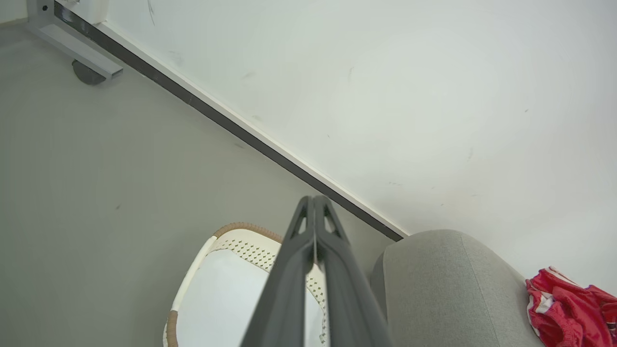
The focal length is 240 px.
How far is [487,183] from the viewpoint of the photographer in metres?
0.754

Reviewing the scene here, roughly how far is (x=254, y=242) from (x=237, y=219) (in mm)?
166

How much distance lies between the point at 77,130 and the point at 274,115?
18.11 inches

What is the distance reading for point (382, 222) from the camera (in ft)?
3.081

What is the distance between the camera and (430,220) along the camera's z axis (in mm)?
908

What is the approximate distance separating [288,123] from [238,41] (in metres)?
0.248

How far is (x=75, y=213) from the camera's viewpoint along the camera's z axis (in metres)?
0.408

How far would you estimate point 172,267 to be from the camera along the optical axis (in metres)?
0.457

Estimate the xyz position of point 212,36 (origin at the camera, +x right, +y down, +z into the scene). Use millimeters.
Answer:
(-243, -372, 583)

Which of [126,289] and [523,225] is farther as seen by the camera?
[523,225]

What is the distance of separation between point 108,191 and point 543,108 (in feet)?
3.400

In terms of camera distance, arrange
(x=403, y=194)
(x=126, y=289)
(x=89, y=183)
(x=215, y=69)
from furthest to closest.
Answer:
(x=403, y=194), (x=215, y=69), (x=89, y=183), (x=126, y=289)

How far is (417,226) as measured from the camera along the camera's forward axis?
938mm

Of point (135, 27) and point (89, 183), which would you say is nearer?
point (89, 183)

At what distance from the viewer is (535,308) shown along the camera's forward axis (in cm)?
46.9

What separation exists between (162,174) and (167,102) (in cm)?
25.3

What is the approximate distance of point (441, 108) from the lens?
0.623 metres

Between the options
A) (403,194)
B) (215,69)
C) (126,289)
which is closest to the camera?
(126,289)

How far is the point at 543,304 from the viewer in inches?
18.05

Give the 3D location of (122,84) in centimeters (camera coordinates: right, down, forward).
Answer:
(-49.7, -26.6, 60.9)

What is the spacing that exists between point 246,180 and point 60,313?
46.3 cm

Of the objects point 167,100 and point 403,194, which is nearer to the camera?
point 167,100

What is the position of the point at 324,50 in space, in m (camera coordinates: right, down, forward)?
(0.039, -0.326, 0.570)
